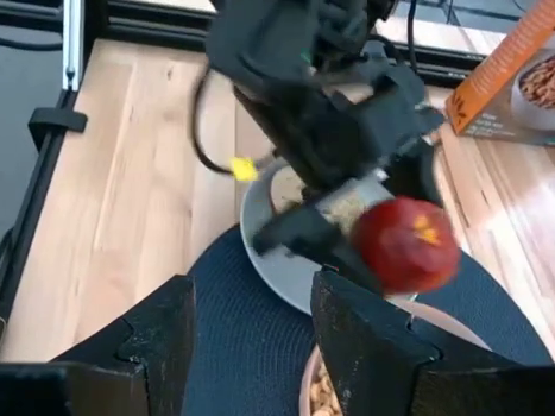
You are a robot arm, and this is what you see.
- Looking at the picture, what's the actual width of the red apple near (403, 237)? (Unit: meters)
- The red apple near (403, 237): about 0.070 m.
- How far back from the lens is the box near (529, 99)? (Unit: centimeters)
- Roughly 47.5 cm.
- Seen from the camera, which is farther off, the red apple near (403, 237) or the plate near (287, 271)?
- I'd go with the plate.
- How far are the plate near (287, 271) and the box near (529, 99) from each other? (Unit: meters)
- Around 0.396 m, point to point.
